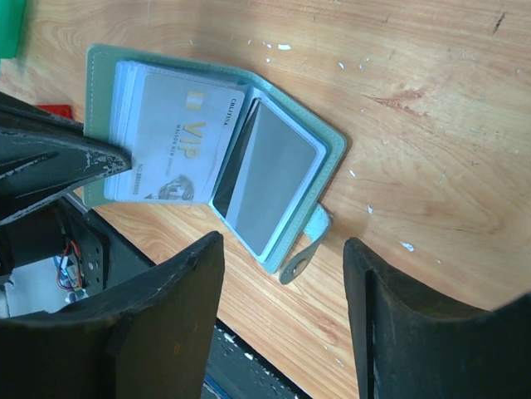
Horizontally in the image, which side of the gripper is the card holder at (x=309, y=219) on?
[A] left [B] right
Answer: [B]
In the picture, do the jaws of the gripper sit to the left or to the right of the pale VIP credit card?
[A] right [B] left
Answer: [A]
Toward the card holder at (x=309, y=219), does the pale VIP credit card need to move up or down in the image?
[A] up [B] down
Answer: [B]
